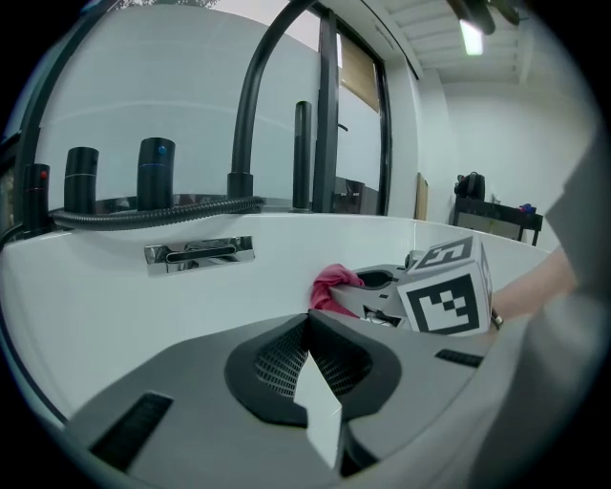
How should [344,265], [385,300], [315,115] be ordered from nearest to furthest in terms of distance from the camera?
[385,300], [344,265], [315,115]

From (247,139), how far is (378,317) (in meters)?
0.265

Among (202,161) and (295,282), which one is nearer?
(295,282)

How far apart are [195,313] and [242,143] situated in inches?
7.84

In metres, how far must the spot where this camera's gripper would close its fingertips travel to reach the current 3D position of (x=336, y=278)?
0.094

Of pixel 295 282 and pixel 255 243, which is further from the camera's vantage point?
pixel 295 282

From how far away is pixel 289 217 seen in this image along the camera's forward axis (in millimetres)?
184

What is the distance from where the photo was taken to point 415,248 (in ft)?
1.670

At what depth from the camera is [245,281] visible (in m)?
0.152

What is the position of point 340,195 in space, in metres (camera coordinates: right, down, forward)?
(0.253, -0.358, 1.009)

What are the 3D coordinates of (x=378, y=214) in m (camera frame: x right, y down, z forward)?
(0.783, -0.319, 1.437)

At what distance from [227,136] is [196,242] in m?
0.646

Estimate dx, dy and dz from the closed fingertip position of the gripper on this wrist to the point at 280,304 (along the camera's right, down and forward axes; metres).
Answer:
(-0.042, 0.027, 0.073)

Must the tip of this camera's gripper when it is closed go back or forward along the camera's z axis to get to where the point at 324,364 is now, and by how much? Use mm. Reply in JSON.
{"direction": "back", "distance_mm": 25}

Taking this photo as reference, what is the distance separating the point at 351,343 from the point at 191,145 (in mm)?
749

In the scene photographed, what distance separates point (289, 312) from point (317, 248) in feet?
0.338

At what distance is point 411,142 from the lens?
106.9 centimetres

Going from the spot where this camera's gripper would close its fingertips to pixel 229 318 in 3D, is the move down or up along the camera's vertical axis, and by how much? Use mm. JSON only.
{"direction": "down", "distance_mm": 31}

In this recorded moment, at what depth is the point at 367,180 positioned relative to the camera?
3.834 feet

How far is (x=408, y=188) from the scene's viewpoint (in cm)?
120.3

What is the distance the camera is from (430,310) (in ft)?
0.288

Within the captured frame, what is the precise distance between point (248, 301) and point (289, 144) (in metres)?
0.801

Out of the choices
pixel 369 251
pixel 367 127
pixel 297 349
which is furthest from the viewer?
pixel 367 127

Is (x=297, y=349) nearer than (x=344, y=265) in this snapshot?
Yes

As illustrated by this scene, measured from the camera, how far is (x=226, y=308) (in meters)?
0.139

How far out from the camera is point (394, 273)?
0.578 feet

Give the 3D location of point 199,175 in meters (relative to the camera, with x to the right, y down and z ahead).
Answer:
(-0.436, -0.281, 0.475)
